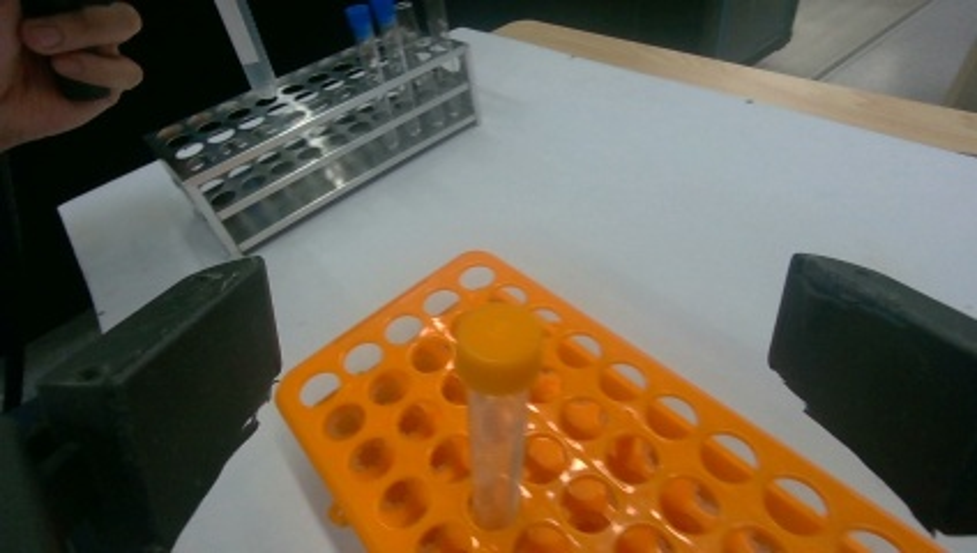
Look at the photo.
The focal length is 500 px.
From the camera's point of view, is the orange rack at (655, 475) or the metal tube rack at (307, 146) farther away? the metal tube rack
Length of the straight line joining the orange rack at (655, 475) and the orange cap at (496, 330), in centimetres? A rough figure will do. 9 centimetres
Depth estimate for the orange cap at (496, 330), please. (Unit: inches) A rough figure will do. 5 inches
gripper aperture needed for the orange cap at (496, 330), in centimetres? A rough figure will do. 2 centimetres
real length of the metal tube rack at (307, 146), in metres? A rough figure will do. 0.24 metres
